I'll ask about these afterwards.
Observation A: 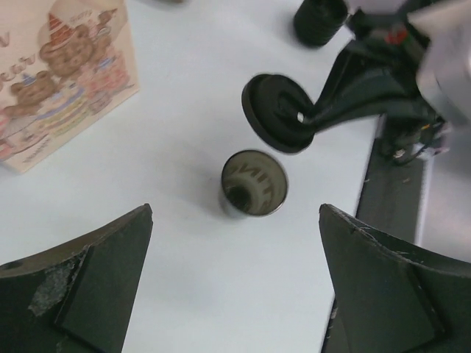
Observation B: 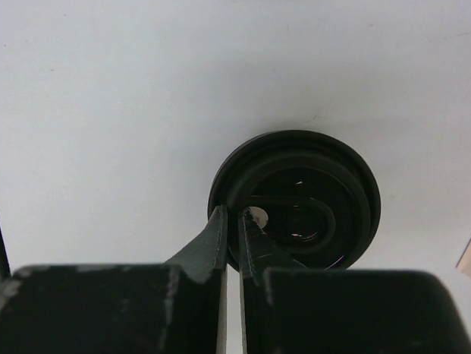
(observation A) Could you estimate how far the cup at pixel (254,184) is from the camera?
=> The camera is separated from the cup at pixel (254,184) by 44.2 centimetres.
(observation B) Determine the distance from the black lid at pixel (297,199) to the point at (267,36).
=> Going straight from the black lid at pixel (297,199) to the point at (267,36) covers 13.6 centimetres.
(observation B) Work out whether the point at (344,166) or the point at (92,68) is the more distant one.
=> Between the point at (344,166) and the point at (92,68), the greater distance from the camera belongs to the point at (92,68).
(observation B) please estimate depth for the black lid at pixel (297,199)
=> The depth of the black lid at pixel (297,199) is 14.9 centimetres.
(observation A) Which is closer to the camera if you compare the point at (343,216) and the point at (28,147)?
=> Checking the point at (343,216) against the point at (28,147), the one with less depth is the point at (343,216).
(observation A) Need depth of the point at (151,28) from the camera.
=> The point at (151,28) appears at a camera distance of 50.5 centimetres.
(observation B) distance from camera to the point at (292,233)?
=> In camera coordinates, the point at (292,233) has a depth of 15.4 centimetres.
